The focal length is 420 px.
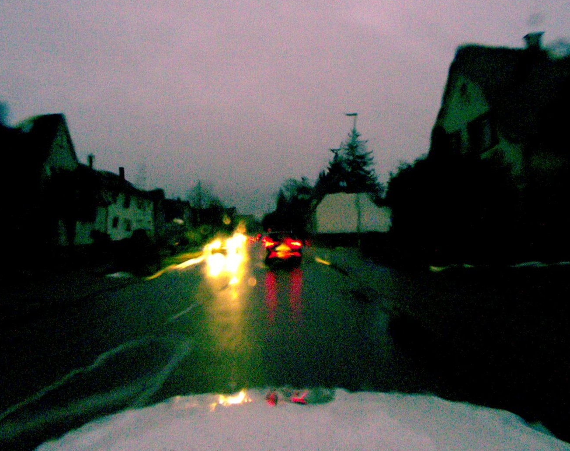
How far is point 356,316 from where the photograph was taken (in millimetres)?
7720

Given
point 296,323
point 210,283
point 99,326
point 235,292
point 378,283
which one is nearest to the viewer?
point 296,323

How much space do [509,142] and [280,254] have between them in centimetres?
1081

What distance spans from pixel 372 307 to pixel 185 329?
3.71 m

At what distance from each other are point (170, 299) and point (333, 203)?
5278cm

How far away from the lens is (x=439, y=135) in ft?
69.6

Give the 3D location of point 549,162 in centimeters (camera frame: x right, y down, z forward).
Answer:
(1049, -244, 1655)

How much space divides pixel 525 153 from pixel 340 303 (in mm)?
12012

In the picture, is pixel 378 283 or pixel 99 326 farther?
pixel 378 283

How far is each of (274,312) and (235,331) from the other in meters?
1.37

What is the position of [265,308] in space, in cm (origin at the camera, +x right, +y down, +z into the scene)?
(-39, 170, 872)

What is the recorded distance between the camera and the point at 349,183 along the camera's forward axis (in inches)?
2485

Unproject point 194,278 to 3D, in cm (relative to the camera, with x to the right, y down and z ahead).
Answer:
(-327, 193, 1542)

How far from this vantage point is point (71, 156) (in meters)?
29.6

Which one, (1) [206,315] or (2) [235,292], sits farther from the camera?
(2) [235,292]

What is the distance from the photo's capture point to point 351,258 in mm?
21908

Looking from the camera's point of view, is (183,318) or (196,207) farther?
(196,207)

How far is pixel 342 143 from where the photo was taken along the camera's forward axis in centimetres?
2514

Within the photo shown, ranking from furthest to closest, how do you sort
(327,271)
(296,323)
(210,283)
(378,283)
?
(327,271) > (210,283) > (378,283) > (296,323)

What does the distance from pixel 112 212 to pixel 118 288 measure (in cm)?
3712

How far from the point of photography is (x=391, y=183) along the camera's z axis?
54.0ft

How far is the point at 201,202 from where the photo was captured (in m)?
69.8

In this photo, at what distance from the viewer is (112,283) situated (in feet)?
50.4
